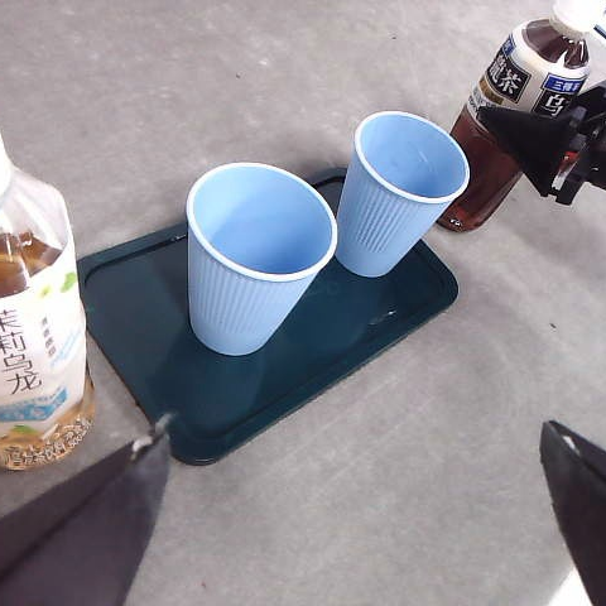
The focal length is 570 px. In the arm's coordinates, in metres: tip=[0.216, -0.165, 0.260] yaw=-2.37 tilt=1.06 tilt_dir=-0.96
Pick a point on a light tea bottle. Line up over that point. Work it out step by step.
Light tea bottle: pixel (0, 304)
Spot straight below the gripper: below the image
Offset right in the image ≈ -0.106 m
Offset up in the image ≈ 0.067 m
Image right, in the arm's axes = (cos(yaw), sin(yaw)) = (cos(-2.37), sin(-2.37)) = (-0.717, -0.697)
Image up, in the arm's axes = (-sin(yaw), cos(yaw)) = (0.697, -0.717)
Move = offset right · image right + offset up · image up = -0.106 · (-0.717, -0.697) + 0.067 · (0.697, -0.717) = (0.123, 0.026) m
New position = tip + move = (0.216, -0.165) + (0.123, 0.026) = (0.339, -0.139) m
Distance to move = √(0.123² + 0.026²) = 0.126 m
Lined up before moving (within 0.02 m)? 0.126 ≥ 0.02, so no
